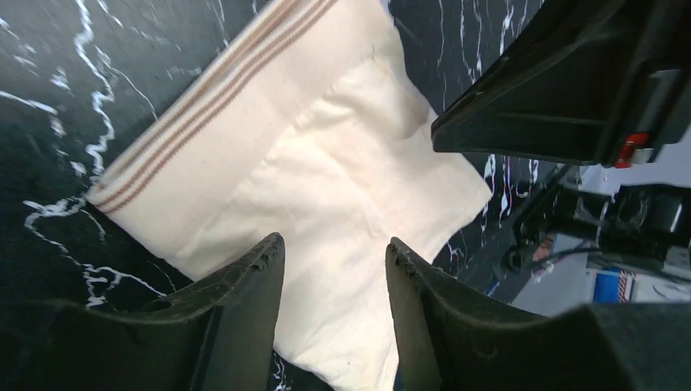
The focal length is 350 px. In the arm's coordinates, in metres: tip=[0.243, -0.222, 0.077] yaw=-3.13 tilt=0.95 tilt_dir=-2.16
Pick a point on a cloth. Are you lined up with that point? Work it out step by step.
Cloth: pixel (286, 151)
Where the gripper would land if lowered straight down: (278, 222)
Gap right in the picture ≈ 0.004 m
Gap up in the picture ≈ 0.038 m
Picture right, in the arm's axes = (cos(yaw), sin(yaw)) = (cos(-3.13), sin(-3.13)) = (-1.000, -0.012)
Picture up, in the arm's axes = (-sin(yaw), cos(yaw)) = (0.012, -1.000)
Move = gap right × picture right + gap up × picture up = 0.004 × (-1.000, -0.012) + 0.038 × (0.012, -1.000) = (-0.004, -0.038) m
Target = tip + move = (0.243, -0.222) + (-0.004, -0.038) = (0.239, -0.260) m
Distance to move = √((-0.004)² + (-0.038)²) = 0.038 m
Lined up (within 0.02 m)? 0.038 ≥ 0.02, so no
